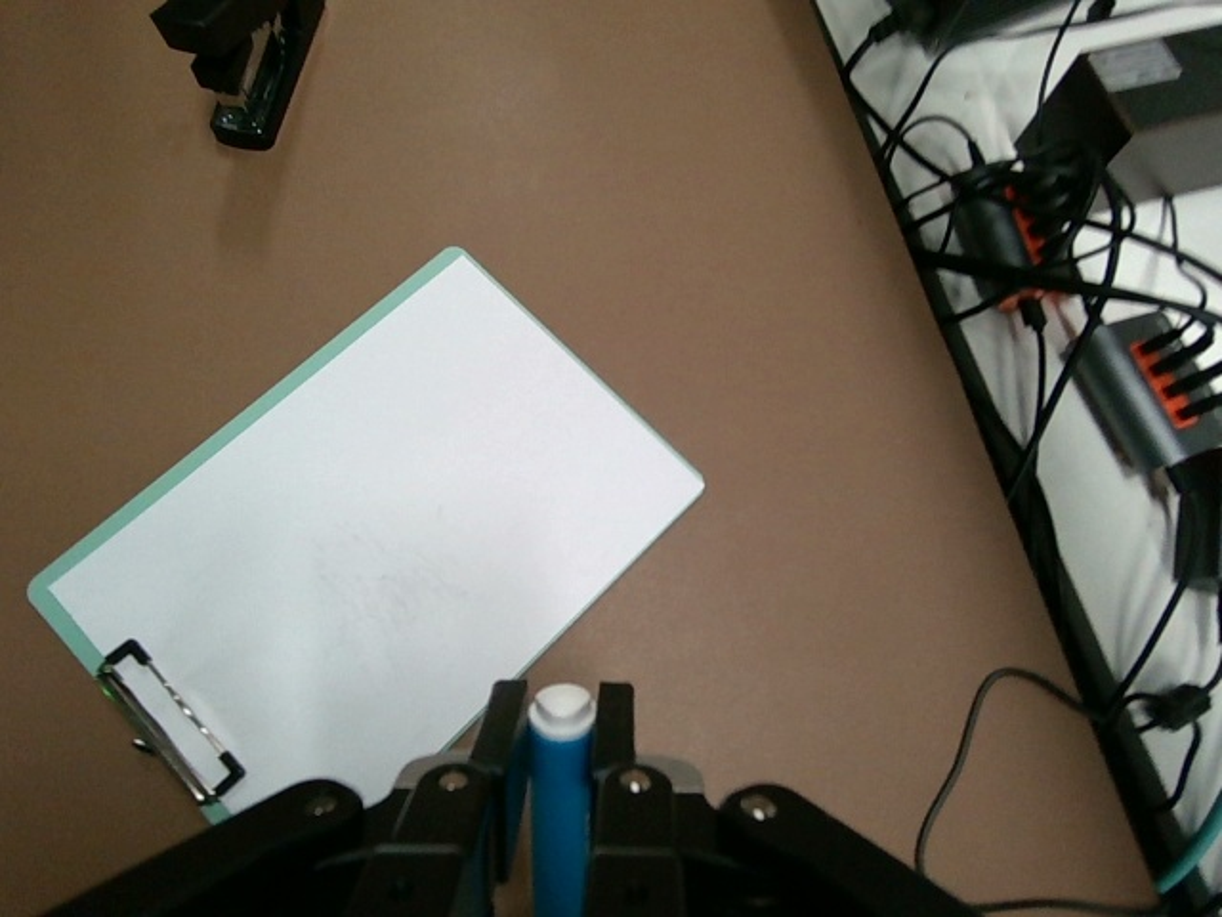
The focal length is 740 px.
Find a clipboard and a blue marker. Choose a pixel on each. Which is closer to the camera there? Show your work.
Clipboard: at (308, 602), depth ~ 39.9 cm
Blue marker: at (562, 711), depth ~ 14.2 cm
Comparison: 14.2 < 39.9
Closer: blue marker
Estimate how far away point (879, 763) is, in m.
0.395
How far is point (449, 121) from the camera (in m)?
0.495
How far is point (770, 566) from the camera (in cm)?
42.2
